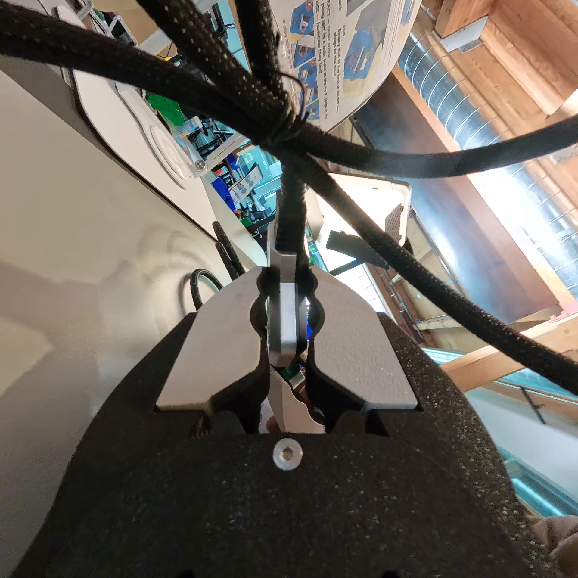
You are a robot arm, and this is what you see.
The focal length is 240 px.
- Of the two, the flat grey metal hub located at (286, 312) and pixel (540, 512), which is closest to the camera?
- That's the flat grey metal hub located at (286, 312).
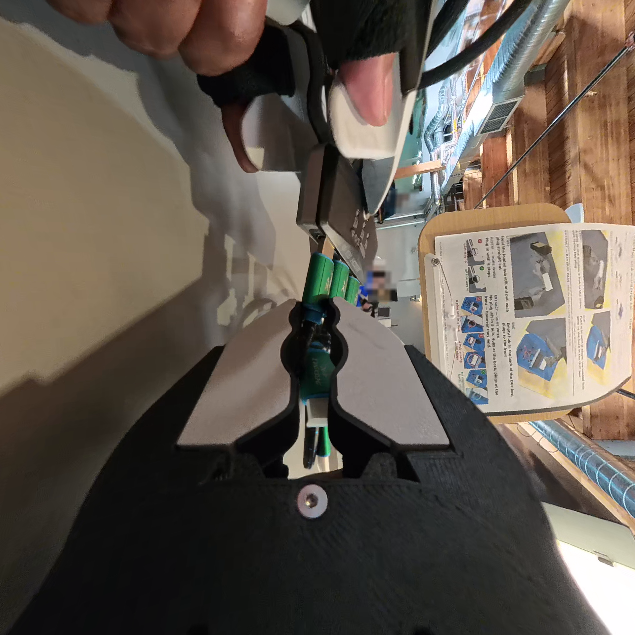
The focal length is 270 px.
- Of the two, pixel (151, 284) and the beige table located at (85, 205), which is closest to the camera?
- That's the beige table located at (85, 205).
